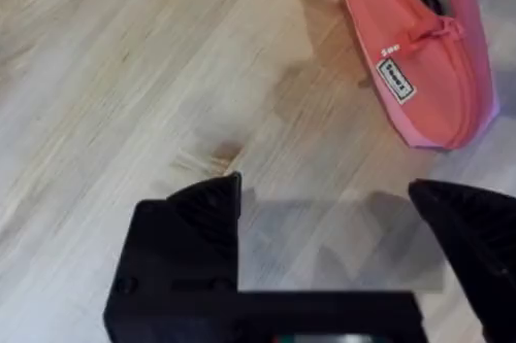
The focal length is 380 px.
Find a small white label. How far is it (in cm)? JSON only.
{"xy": [399, 86], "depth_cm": 28.6}
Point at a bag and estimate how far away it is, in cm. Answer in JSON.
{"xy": [424, 47], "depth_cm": 25.0}
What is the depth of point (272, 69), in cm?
34.6
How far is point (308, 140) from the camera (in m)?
0.329
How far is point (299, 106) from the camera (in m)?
0.336
